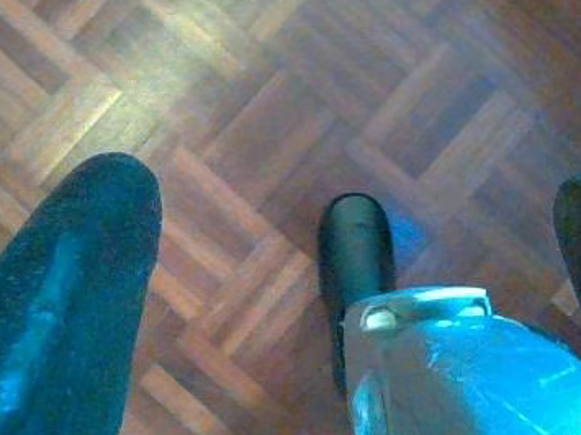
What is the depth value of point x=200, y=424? It's roughly 0.668 m from the lens.
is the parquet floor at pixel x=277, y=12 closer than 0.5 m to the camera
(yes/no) No
